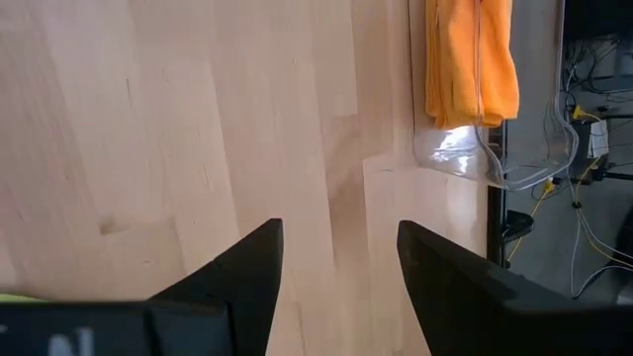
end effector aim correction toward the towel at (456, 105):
Right 0.130 metres and up 0.012 metres
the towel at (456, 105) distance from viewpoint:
0.321 metres
